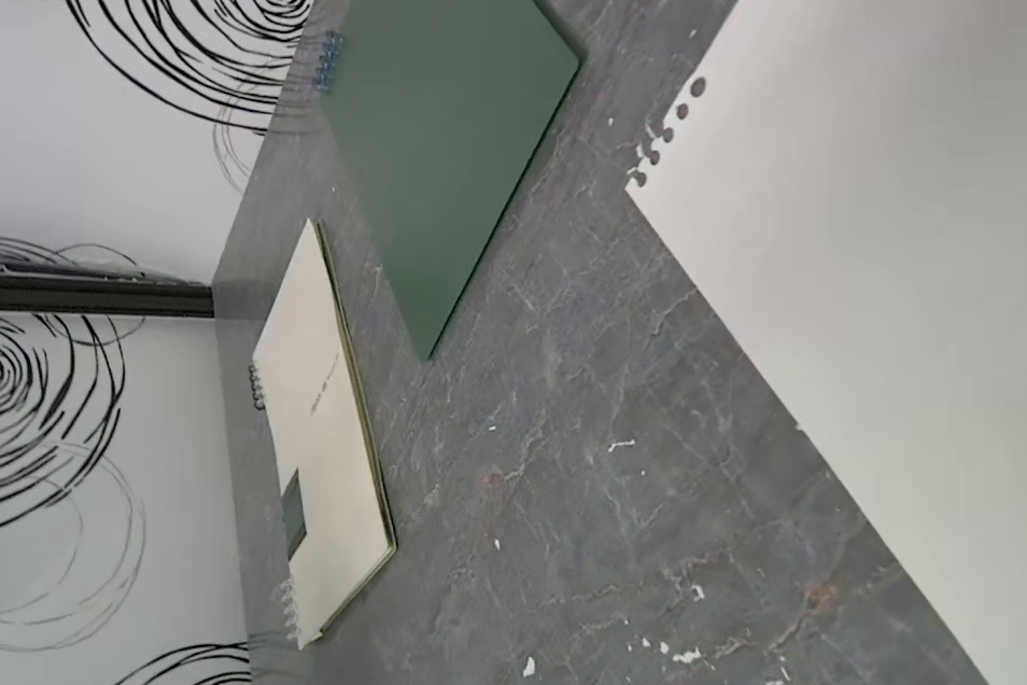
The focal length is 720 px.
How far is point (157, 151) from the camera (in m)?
0.768
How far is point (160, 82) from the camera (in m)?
0.701
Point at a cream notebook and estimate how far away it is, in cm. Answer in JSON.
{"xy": [338, 526], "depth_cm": 51.6}
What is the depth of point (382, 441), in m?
0.472
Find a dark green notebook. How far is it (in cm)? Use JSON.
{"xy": [452, 64], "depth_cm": 41.0}
